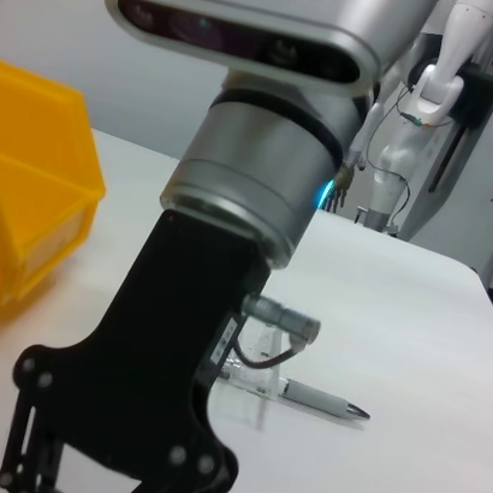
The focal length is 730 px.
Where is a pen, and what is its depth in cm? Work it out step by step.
Pixel: (296, 392)
Opposite edges: (280, 386), (369, 417)
Size in the image = √((369 − 280)² + (417 − 386)²) = 94 px
Actual size ≈ 5.9 cm
Depth = focal length × actual size ÷ size in the image = 730 × 5.9 ÷ 94 = 45.8 cm
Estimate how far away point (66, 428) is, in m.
0.24
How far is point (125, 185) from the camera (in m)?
0.71
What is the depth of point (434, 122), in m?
1.77
